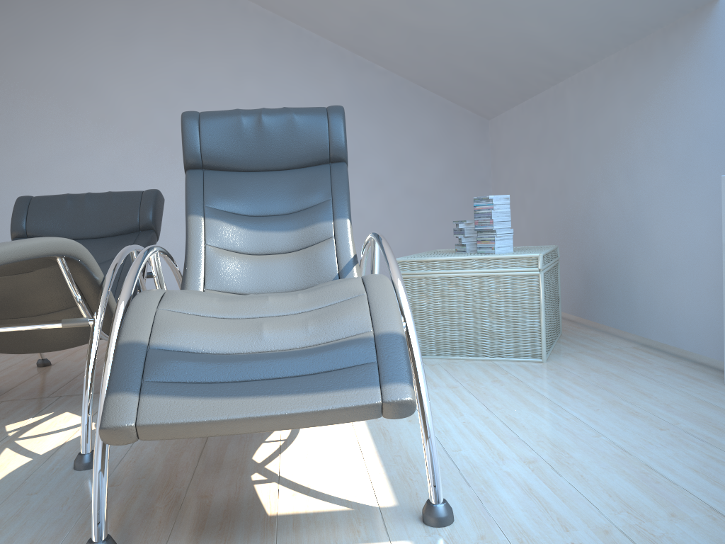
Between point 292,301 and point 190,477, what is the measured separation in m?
0.62

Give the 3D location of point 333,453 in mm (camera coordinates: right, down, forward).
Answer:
(-88, 559, 1933)

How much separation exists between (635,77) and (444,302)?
1.45m

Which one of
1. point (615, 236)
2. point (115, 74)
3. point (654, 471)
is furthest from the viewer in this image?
point (115, 74)

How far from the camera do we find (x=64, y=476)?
188 cm

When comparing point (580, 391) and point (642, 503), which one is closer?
point (642, 503)

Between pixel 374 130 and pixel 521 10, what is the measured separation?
2103 mm

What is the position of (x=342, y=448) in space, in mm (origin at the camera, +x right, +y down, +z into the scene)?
(-63, 555, 1971)

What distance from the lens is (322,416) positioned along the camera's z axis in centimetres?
125

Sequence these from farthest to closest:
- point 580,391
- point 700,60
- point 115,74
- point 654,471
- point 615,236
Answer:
point 115,74, point 615,236, point 700,60, point 580,391, point 654,471

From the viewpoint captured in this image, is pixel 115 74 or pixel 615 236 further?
pixel 115 74

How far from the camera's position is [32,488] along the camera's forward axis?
1.80 meters

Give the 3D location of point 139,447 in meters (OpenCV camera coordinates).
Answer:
(-0.74, 0.59, 2.10)

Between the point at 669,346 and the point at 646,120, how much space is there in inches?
42.9

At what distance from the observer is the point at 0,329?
211 cm

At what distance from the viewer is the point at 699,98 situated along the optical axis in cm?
263

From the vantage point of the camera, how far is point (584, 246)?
12.3 feet

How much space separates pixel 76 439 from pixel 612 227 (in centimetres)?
278

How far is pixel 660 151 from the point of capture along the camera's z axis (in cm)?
294

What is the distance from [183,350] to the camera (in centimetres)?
144

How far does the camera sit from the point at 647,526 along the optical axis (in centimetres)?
138

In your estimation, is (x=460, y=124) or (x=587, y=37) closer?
(x=587, y=37)

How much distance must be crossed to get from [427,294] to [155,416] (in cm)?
207
